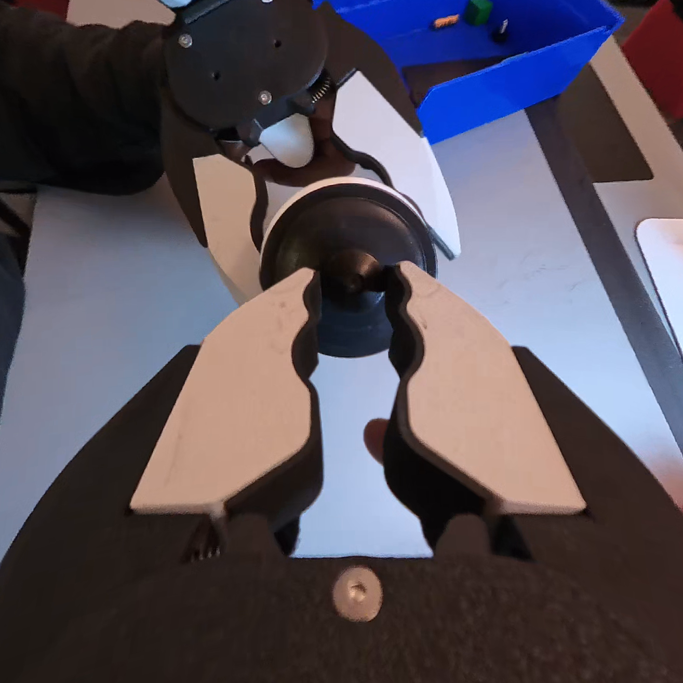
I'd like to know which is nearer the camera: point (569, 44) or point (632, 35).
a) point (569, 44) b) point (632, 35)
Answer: a
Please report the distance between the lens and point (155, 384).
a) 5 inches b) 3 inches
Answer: b
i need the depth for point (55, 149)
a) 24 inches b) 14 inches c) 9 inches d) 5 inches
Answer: b
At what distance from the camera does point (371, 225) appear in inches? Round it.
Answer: 5 inches
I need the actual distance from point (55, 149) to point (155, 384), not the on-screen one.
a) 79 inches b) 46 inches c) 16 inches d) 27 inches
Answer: c
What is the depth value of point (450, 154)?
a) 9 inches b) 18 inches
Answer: b
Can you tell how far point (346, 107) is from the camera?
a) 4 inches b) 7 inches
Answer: b
